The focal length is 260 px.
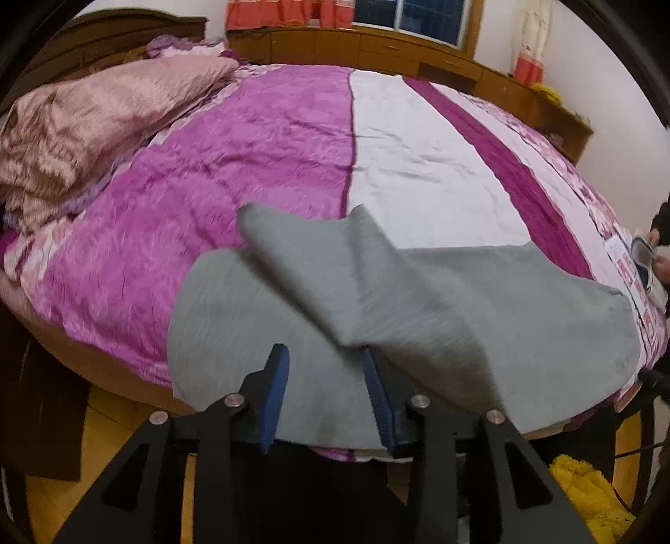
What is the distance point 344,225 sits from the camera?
0.231 metres

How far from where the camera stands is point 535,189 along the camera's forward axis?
384 millimetres

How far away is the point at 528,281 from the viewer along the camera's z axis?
22.5cm

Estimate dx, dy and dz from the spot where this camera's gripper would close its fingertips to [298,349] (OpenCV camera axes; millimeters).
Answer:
(-17, 8, 39)

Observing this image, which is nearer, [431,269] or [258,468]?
[258,468]

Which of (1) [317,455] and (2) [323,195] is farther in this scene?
(2) [323,195]

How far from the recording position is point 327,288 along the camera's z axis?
185mm

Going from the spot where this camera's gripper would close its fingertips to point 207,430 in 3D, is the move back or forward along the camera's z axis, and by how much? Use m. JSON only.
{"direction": "back", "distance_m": 0.071}

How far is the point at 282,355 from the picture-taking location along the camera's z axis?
106 millimetres

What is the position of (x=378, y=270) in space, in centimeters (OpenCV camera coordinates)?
(4.1, -1.2, 19.6)

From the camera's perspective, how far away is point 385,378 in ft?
0.289

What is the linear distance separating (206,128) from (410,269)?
502mm

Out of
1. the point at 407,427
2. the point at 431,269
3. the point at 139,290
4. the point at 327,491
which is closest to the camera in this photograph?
the point at 407,427

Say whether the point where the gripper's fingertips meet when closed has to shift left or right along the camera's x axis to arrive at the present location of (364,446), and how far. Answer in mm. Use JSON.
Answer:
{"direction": "right", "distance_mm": 27}

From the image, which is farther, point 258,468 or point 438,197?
point 438,197

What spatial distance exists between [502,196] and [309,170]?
1.059 ft

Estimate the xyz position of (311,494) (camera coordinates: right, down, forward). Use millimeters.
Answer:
(-9, 140, 131)

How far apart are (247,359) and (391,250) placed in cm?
13.9

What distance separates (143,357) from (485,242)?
1.247 ft

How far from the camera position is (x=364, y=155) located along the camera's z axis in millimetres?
369

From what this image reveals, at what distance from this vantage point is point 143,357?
0.578 feet

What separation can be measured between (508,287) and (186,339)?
0.302m

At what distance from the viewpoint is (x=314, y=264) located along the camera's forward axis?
193mm

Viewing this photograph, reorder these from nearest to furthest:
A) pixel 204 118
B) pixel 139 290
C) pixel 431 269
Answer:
pixel 139 290
pixel 431 269
pixel 204 118

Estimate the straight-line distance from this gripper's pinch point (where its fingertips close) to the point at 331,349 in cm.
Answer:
4.3

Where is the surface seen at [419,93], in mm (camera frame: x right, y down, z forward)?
(379, -763, 763)

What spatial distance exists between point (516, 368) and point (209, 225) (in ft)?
1.061
